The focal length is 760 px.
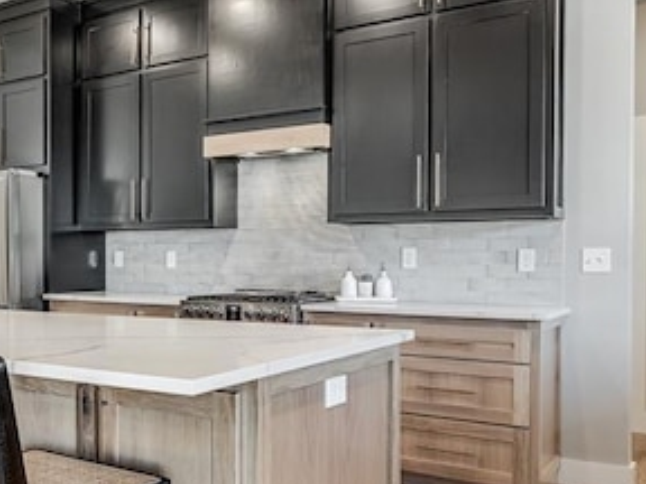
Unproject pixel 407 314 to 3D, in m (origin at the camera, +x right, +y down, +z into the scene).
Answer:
(0.37, 0.34, 3.65)

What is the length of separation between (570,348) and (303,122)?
176 cm

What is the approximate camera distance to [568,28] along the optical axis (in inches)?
157

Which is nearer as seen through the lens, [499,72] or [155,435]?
[155,435]

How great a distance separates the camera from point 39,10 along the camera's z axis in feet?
16.2

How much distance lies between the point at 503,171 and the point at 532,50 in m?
0.56

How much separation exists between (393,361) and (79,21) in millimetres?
3900

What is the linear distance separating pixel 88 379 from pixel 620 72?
3.23m

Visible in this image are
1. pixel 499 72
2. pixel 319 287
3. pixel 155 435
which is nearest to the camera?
pixel 155 435

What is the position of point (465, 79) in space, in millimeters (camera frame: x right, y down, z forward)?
(652, -776, 3934)

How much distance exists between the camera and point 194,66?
185 inches

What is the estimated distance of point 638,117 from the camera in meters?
5.18

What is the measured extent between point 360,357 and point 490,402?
5.25 feet

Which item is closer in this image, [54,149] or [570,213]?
[570,213]

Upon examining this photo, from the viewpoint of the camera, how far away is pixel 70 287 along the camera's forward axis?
5.07m

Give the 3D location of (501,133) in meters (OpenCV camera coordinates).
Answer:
(0.80, -0.50, 3.86)

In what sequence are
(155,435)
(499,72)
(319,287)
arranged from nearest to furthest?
(155,435)
(499,72)
(319,287)

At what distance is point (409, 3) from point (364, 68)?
1.22ft

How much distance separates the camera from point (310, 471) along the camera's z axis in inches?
72.2

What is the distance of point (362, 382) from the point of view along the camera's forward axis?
212 centimetres

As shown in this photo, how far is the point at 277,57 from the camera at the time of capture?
14.2 feet

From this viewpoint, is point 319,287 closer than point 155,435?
No

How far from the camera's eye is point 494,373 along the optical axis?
3499 mm
